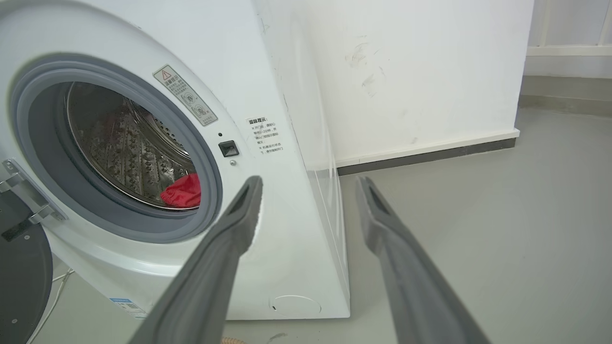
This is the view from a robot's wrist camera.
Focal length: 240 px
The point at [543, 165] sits 30 in from the camera.
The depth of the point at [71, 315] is 30 in.
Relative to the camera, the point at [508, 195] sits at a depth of 27 in.
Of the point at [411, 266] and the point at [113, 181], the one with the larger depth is the point at [113, 181].
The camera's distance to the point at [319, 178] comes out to 16 in.
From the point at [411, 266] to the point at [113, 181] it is 25 in.
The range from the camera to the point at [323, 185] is 17 in.
